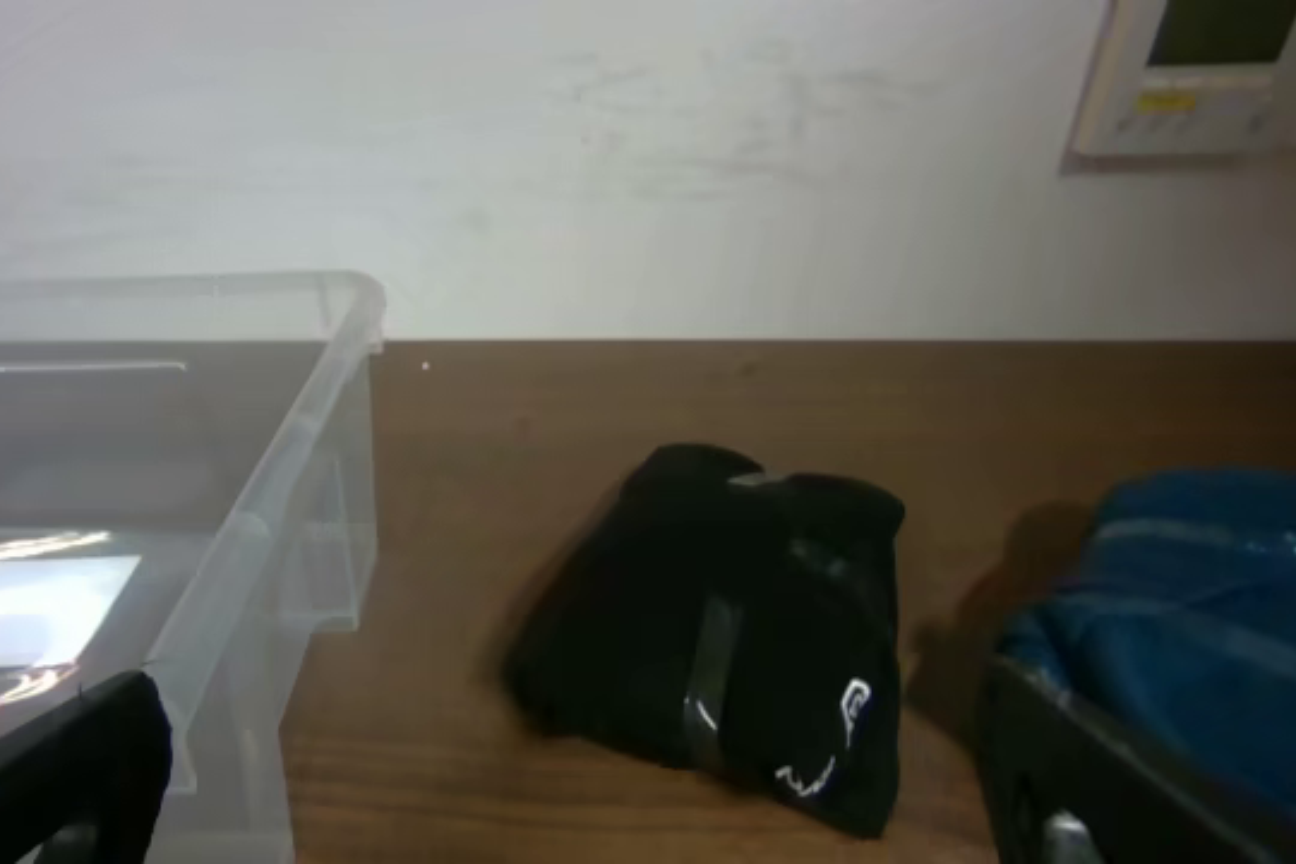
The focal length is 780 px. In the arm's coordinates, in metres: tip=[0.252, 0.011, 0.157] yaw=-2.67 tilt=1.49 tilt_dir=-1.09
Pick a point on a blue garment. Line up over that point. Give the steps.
Blue garment: pixel (1170, 632)
Where the gripper would land: below the image
Error right in the image ≈ 0.213 m
Error up in the image ≈ 0.132 m
Image right, in the arm's axes = (cos(yaw), sin(yaw)) = (cos(-2.67), sin(-2.67)) = (-0.891, -0.454)
Image up, in the arm's axes = (-sin(yaw), cos(yaw)) = (0.454, -0.891)
Move = error right * image right + error up * image up = 0.213 * (-0.891, -0.454) + 0.132 * (0.454, -0.891) = (-0.130, -0.214) m
Target = tip + move = (0.252, 0.011) + (-0.130, -0.214) = (0.122, -0.203) m
Distance to move = sqrt((-0.130)^2 + (-0.214)^2) = 0.250 m
Already lined up (within 0.02 m)? 0.250 >= 0.02, so no
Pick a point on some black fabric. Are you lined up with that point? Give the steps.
Black fabric: pixel (774, 543)
Where the gripper would land: below the image
Error right in the image ≈ 0.090 m
Error up in the image ≈ 0.182 m
Image right, in the arm's axes = (cos(yaw), sin(yaw)) = (cos(-2.67), sin(-2.67)) = (-0.891, -0.454)
Image up, in the arm's axes = (-sin(yaw), cos(yaw)) = (0.454, -0.891)
Move = error right * image right + error up * image up = 0.090 * (-0.891, -0.454) + 0.182 * (0.454, -0.891) = (0.002, -0.203) m
Target = tip + move = (0.252, 0.011) + (0.002, -0.203) = (0.254, -0.192) m
Distance to move = sqrt(0.002^2 + (-0.203)^2) = 0.203 m
Lined up (within 0.02 m)? 0.203 >= 0.02, so no
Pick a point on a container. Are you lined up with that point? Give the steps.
Container: pixel (75, 512)
Where the gripper would land: below the image
Error right in the image ≈ -0.247 m
Error up in the image ≈ 0.263 m
Image right, in the arm's axes = (cos(yaw), sin(yaw)) = (cos(-2.67), sin(-2.67)) = (-0.891, -0.454)
Image up, in the arm's axes = (-sin(yaw), cos(yaw)) = (0.454, -0.891)
Move = error right * image right + error up * image up = -0.247 * (-0.891, -0.454) + 0.263 * (0.454, -0.891) = (0.339, -0.122) m
Target = tip + move = (0.252, 0.011) + (0.339, -0.122) = (0.591, -0.111) m
Distance to move = sqrt(0.339^2 + (-0.122)^2) = 0.360 m
Lined up (within 0.02 m)? 0.360 >= 0.02, so no
